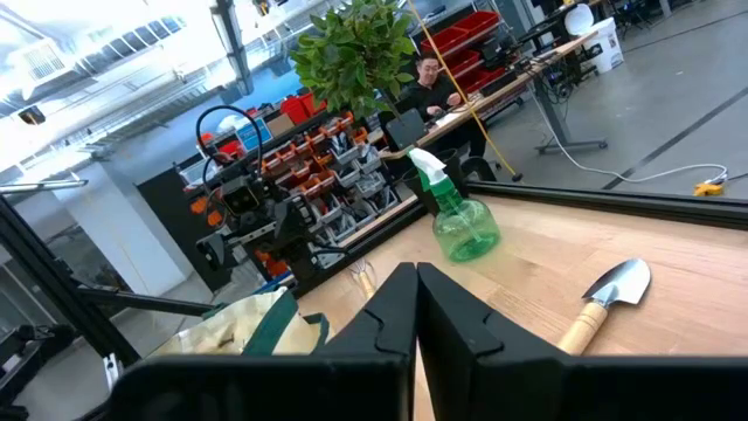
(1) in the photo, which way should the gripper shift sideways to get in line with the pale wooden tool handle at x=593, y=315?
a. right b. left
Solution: a.
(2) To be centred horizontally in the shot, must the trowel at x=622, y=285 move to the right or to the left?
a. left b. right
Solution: a.
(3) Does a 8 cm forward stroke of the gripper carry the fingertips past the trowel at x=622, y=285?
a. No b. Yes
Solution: a.
